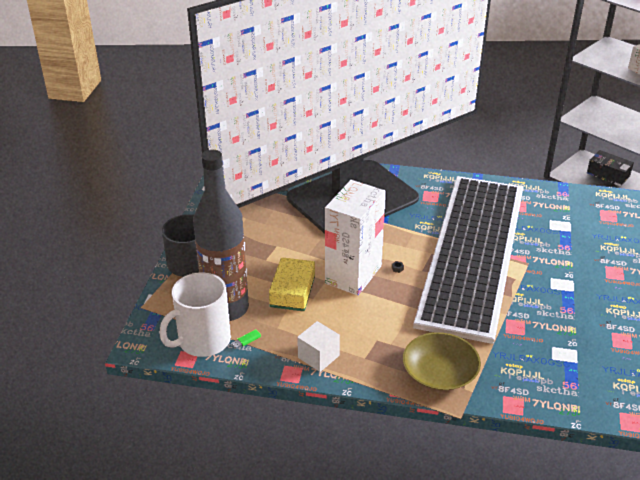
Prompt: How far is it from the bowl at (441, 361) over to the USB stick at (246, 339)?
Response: 0.31 m

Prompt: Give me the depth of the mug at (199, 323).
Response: 1.33 m

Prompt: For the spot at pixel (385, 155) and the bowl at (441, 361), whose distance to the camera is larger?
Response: the spot at pixel (385, 155)

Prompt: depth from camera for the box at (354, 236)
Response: 1.41 m

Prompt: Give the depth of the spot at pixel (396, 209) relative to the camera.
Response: 1.66 m

